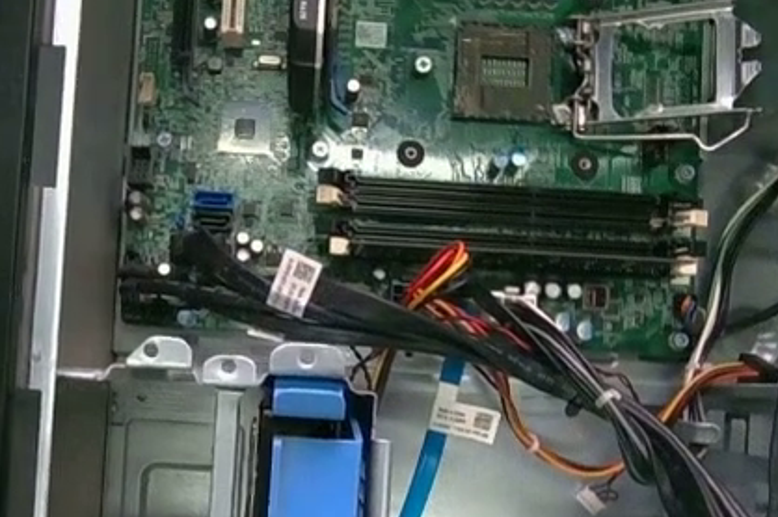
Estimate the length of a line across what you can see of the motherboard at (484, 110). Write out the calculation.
Real span ≈ 23.5 cm
Edge pixels: (135, 82), (695, 128)
Span in pixels = sqrt((695 - 135)^2 + (128 - 82)^2) = 562 px
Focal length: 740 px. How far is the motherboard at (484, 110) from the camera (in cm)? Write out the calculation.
Depth = focal length * real span / span in pixels = 740 * 23.5 / 562 = 30.9 cm
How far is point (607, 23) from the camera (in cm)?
31.1
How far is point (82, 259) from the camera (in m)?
0.25
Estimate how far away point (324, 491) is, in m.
0.17
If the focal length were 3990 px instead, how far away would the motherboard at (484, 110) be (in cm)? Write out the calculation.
Depth = focal length * real span / span in pixels = 3990 * 23.5 / 562 = 166.8 cm
